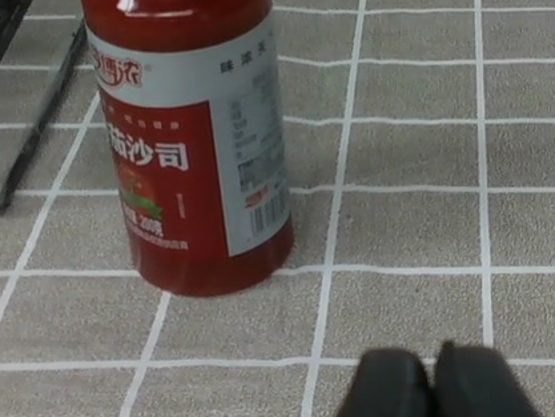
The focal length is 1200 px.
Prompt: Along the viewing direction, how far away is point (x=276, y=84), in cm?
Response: 34.5 centimeters or so.

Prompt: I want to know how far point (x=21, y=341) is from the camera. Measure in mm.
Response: It's 367 millimeters away.

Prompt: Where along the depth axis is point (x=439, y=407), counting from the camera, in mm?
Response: It's about 101 millimeters away.

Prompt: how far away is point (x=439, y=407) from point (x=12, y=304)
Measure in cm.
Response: It's about 29.5 centimeters.

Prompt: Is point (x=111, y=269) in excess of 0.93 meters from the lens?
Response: no

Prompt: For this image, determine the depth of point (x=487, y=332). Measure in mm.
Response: I'd say 348 millimeters.

